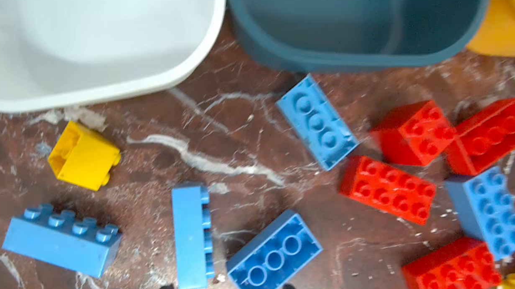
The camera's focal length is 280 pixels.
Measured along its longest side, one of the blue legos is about 6 cm.
